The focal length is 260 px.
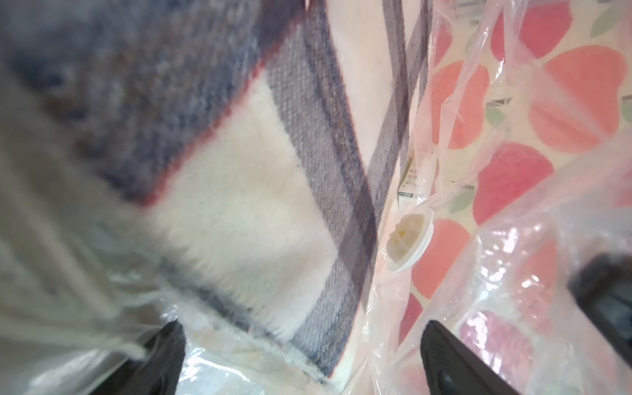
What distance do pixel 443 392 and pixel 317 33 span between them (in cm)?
11.3

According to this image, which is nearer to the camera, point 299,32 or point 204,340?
point 299,32

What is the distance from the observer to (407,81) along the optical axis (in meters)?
0.205

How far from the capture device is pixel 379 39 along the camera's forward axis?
0.425 feet

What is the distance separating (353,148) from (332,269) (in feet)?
0.168

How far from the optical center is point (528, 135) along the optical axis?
54.3 centimetres

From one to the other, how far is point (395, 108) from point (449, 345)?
135 millimetres

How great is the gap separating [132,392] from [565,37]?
77.0cm

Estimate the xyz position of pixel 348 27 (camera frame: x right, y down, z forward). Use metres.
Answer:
(0.012, -0.059, 0.095)

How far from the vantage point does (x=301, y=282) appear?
0.321ft

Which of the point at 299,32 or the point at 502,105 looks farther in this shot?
the point at 502,105

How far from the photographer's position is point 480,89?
58.1 centimetres

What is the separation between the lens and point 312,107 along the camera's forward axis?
81 millimetres

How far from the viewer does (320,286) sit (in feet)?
0.362

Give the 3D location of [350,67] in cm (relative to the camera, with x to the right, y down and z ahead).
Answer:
(1.3, -4.8, 10.1)

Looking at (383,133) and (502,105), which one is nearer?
(383,133)

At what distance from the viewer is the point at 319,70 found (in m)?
0.081
